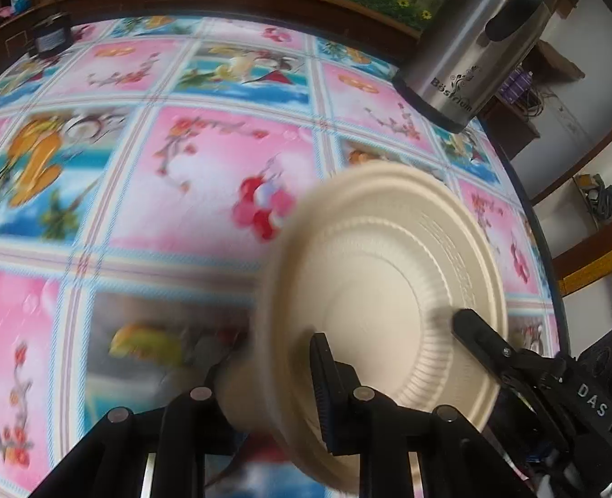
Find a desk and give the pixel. column 202, row 179
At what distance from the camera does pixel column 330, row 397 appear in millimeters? 74 mm
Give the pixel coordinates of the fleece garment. I can't answer that: there isn't a fleece garment in the photo.
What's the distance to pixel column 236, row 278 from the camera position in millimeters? 137 mm
